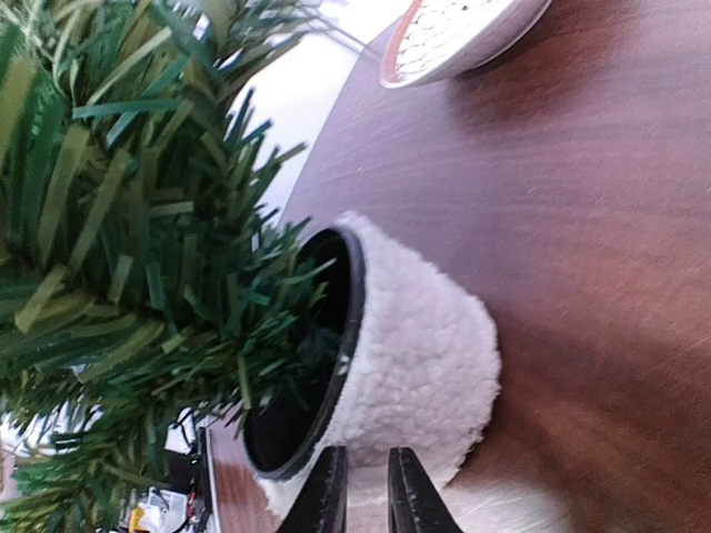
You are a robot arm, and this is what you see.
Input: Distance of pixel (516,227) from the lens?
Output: 5.9 inches.
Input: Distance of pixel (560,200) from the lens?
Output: 5.2 inches.
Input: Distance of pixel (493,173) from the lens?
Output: 6.9 inches.
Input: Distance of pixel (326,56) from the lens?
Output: 25.3 inches.
